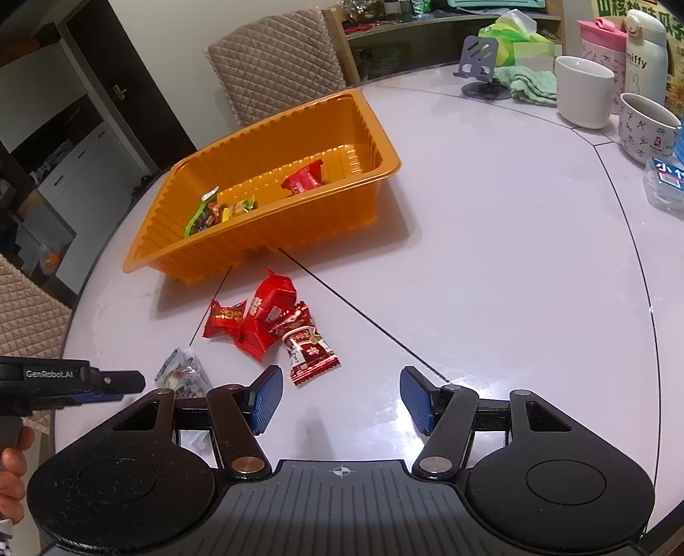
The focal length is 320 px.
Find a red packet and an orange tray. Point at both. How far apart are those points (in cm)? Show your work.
Red packet: at (276, 294), depth ≈ 22.7 cm
Orange tray: at (338, 128), depth ≈ 36.6 cm
Difference across the image ≈ 21.5 cm
Depth difference = 36.6 - 22.7 = 13.9 cm
Distance = √(difference across the image² + depth difference²) = √(21.5² + 13.9²) = 25.6 cm
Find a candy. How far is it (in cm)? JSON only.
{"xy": [312, 356], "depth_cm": 21.6}
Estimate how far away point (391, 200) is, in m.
0.300
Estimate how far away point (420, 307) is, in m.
0.226
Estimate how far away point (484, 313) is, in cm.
20.7
